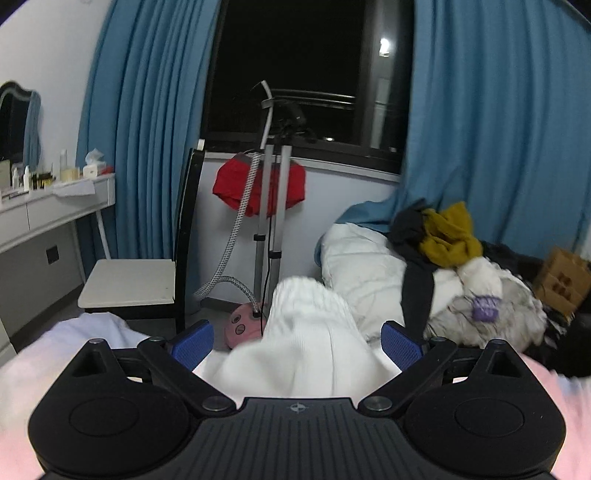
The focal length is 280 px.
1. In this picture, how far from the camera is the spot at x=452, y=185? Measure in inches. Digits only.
43.4
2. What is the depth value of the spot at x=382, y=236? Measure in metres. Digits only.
1.017
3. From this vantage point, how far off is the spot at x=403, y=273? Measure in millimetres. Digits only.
851
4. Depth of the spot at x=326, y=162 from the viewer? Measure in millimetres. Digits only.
1224
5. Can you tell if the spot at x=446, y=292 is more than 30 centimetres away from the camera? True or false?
True.
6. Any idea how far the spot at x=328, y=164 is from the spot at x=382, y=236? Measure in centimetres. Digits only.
44.3
